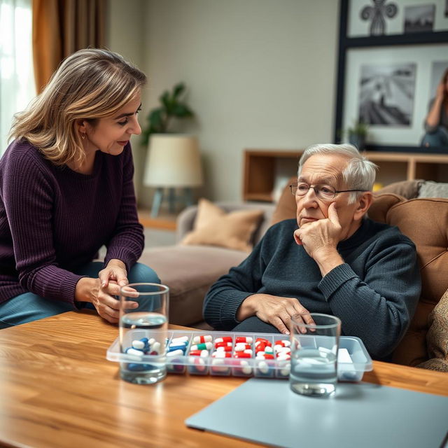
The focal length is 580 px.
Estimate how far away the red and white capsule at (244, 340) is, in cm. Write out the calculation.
Opposite edges: (235, 339), (252, 340)
Actual span ≈ 3.8 cm
Apparent span = √((252 - 235)² + (340 - 339)²) = 17 px
Distance = focal length · actual span / apparent span = 580 · 3.8 / 17 = 129.6 cm
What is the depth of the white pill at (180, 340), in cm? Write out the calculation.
Opposite edges: (171, 342), (188, 338)
Actual span ≈ 3.8 cm
Apparent span = √((188 - 171)² + (342 - 338)²) = 17 px
Distance = focal length · actual span / apparent span = 580 · 3.8 / 17 = 129.6 cm
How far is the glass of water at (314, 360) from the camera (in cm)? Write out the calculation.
Opposite edges: (317, 313), (313, 397)
Actual span ≈ 15.2 cm
Apparent span = √((317 - 313)² + (397 - 313)²) = 84 px
Distance = focal length · actual span / apparent span = 580 · 15.2 / 84 = 105.0 cm
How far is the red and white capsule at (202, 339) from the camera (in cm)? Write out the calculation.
Opposite edges: (192, 340), (212, 338)
Actual span ≈ 4.5 cm
Apparent span = √((212 - 192)² + (340 - 338)²) = 20 px
Distance = focal length · actual span / apparent span = 580 · 4.5 / 20 = 130.5 cm
